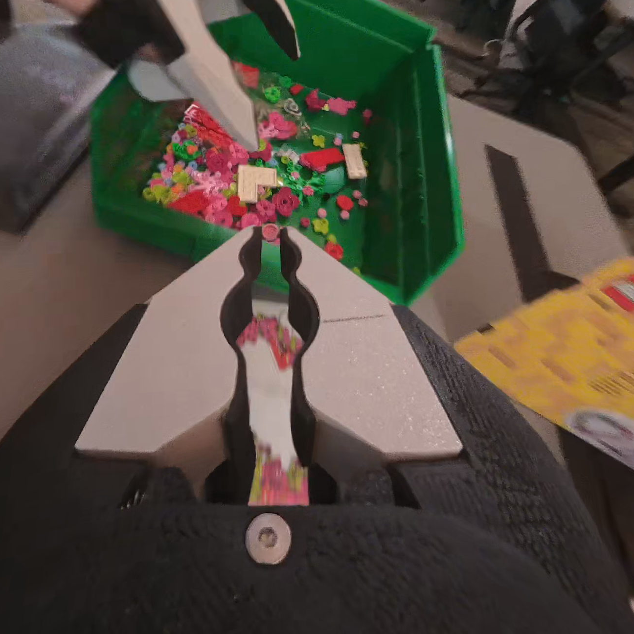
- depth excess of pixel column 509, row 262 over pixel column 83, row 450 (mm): 348
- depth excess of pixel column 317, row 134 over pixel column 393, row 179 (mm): 57
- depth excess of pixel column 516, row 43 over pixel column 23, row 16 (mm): 1796
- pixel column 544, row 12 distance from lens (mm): 1935
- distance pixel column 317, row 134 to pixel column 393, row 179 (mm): 110
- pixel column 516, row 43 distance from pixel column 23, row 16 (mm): 2554
